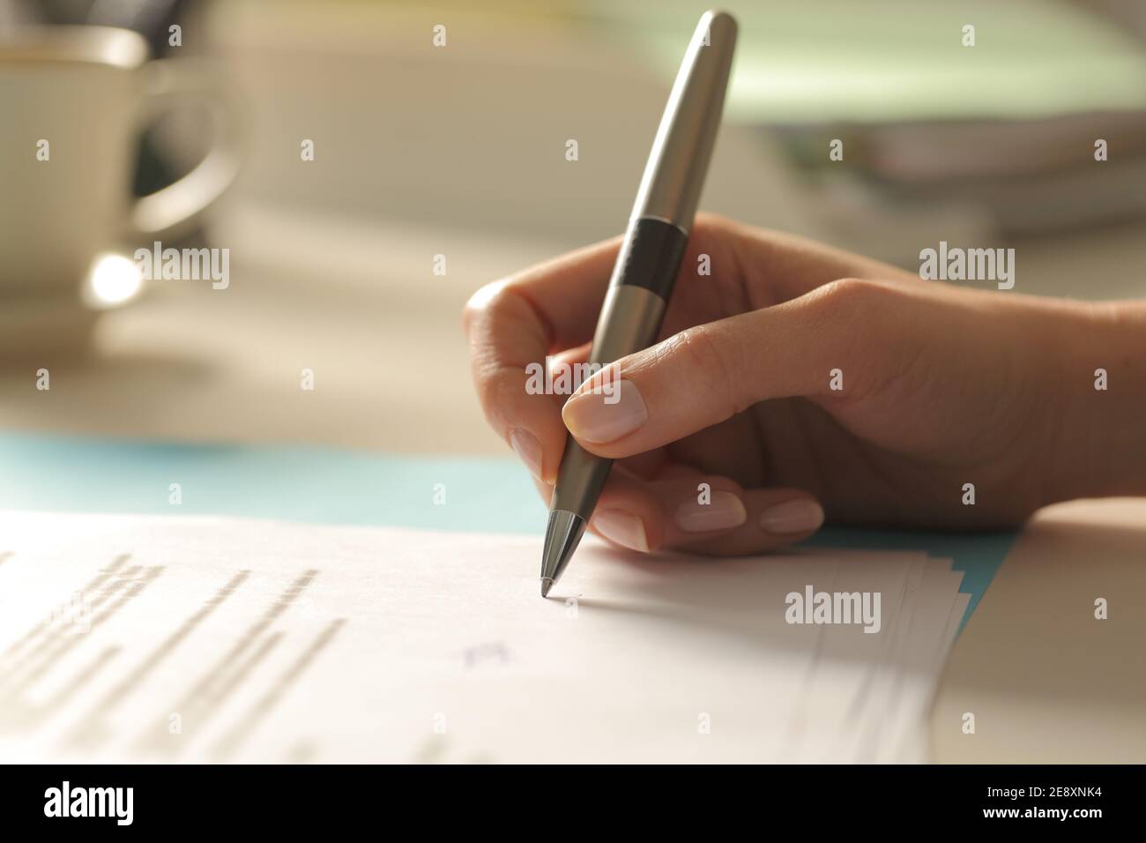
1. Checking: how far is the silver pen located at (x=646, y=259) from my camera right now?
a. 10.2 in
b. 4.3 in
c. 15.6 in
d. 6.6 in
c
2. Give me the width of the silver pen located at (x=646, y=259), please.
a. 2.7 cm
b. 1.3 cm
b
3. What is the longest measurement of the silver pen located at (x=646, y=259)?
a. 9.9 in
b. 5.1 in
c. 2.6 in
b
